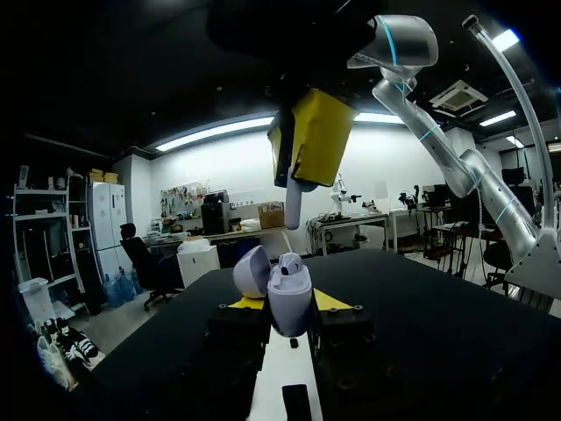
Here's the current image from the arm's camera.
how far is it the small white earbud at (x=293, y=204) to the point at (x=367, y=267)
I need it in m. Round it. Reply in plain English.
Answer:
About 0.5 m.
What is the depth value of the point at (x=373, y=187)? I need it in m. Round it. Reply in plain English.
Answer:
It's roughly 3.1 m from the lens.
Not the pixel distance, the real one: how far is the point at (x=177, y=321) from the point at (x=373, y=187)? I need it in m. Round it. Reply in plain English.
Answer:
Roughly 3.4 m.
